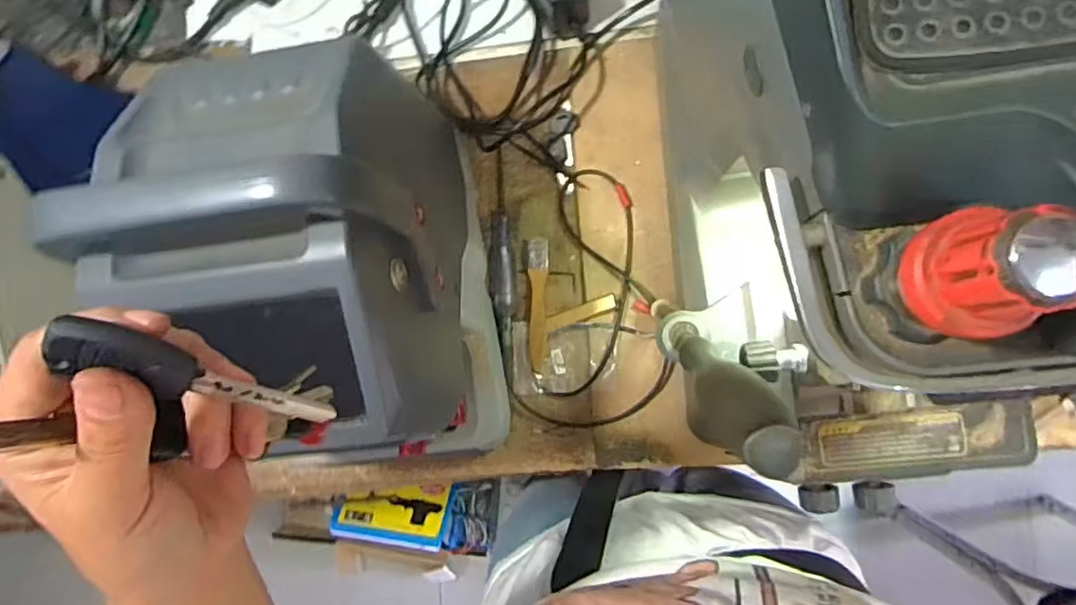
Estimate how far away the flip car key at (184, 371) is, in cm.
19.5
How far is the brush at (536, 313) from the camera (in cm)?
64.0
